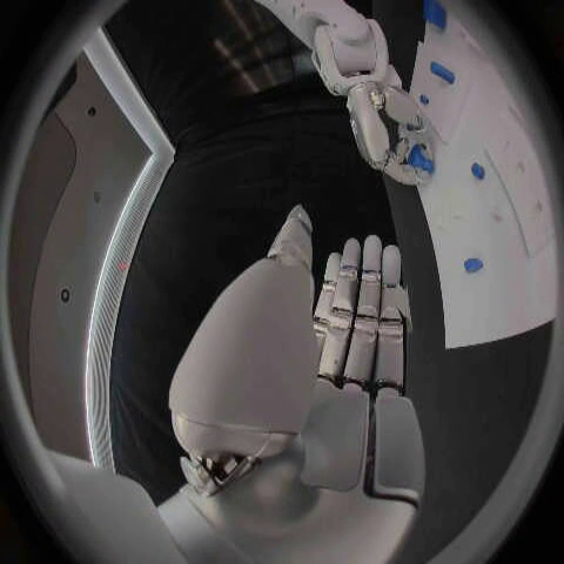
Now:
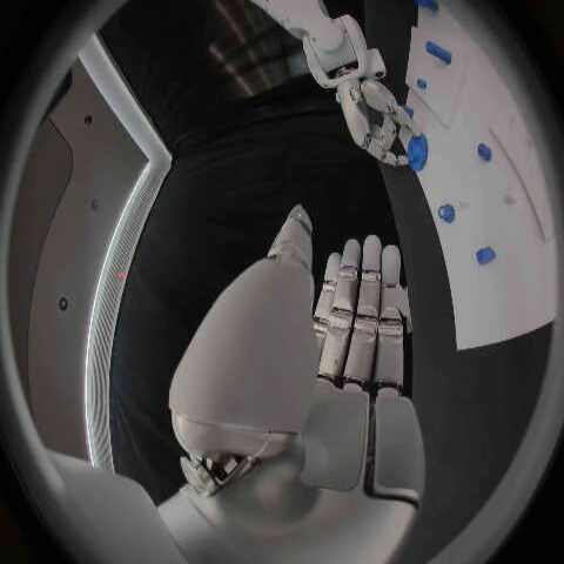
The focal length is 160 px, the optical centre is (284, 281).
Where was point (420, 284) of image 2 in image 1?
[416, 286]
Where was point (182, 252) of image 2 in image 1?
[184, 246]
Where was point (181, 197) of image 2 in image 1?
[183, 192]
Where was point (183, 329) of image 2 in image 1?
[185, 323]
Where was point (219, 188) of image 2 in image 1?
[221, 184]
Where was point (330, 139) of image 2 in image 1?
[333, 139]
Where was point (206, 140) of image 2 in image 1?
[208, 135]
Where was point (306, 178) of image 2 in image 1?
[307, 177]
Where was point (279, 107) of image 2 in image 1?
[282, 105]
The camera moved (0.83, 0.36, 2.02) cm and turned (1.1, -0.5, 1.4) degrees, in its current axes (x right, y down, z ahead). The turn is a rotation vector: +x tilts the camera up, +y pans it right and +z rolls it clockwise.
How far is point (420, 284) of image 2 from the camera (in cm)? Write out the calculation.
In image 1: (416, 286)
Lens distortion: too large to triangulate
Depth by eye ≈ 26.3 cm
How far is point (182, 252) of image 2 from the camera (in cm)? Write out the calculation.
In image 1: (184, 246)
Lens distortion: too large to triangulate
Depth by eye ≈ 82.8 cm
